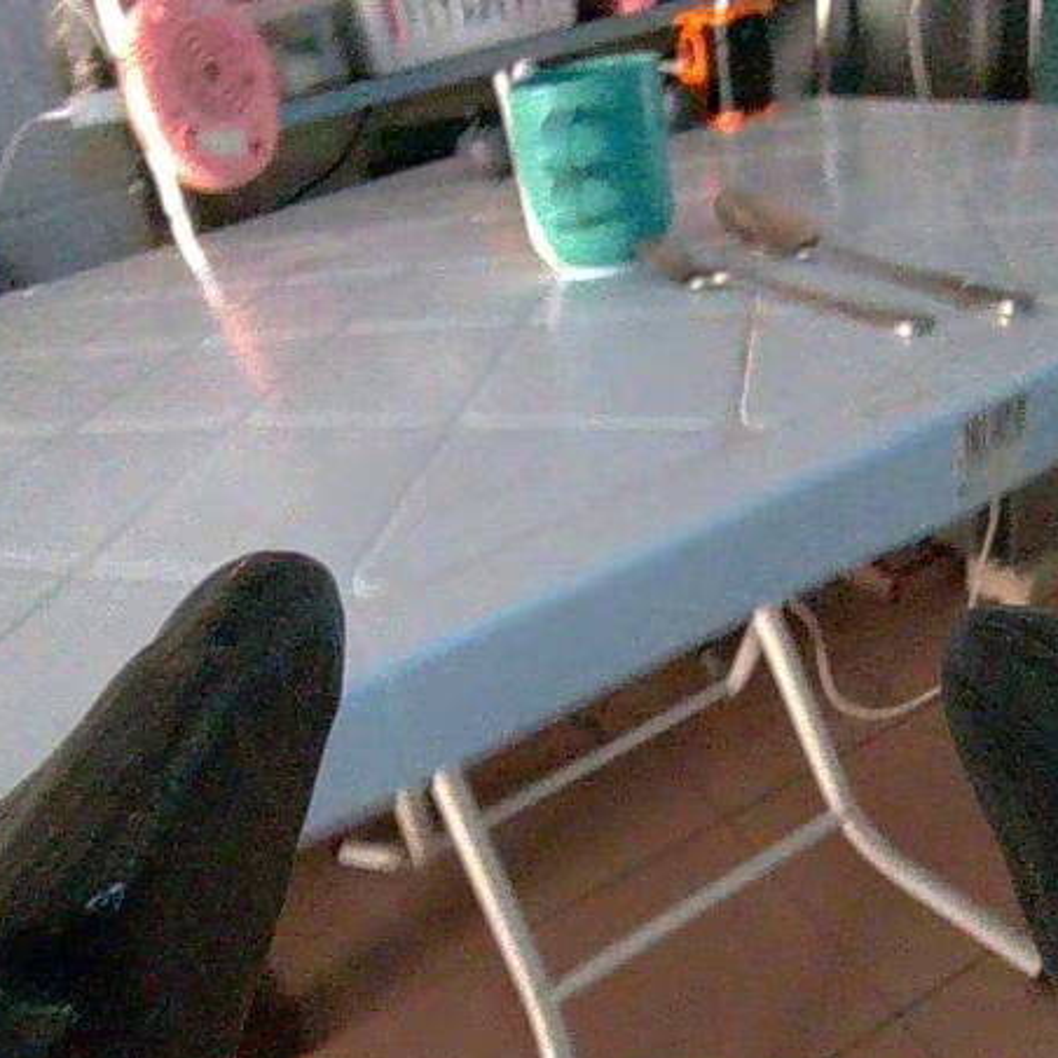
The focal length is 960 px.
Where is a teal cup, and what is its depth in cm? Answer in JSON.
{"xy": [593, 157], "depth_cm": 45.0}
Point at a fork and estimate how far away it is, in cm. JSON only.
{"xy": [775, 286], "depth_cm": 42.1}
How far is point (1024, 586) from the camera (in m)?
1.253
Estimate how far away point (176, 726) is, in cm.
7.0
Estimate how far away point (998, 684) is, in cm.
9.3
